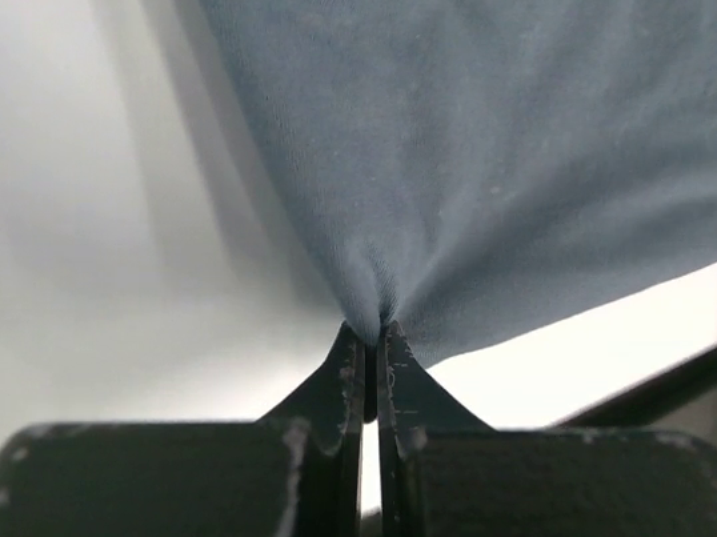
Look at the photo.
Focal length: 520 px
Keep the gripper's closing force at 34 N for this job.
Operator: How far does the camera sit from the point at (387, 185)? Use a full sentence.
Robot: Along the camera's viewing axis, the point at (387, 185) is 13.8 centimeters out.
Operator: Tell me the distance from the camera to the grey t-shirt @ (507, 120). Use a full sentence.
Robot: Judging by eye, the grey t-shirt @ (507, 120) is 15.5 centimeters from the camera.
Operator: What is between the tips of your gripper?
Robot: Part of the fabric
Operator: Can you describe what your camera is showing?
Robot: My dark gripper is pinching a piece of grey-blue fabric in front of a pale, blurry background.
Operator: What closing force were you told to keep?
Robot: 34 N
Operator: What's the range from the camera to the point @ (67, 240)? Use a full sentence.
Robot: In this image, the depth of the point @ (67, 240) is roughly 11.9 centimeters.
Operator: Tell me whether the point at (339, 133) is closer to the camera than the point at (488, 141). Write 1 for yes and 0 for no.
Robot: 1
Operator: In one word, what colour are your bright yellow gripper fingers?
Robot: Black
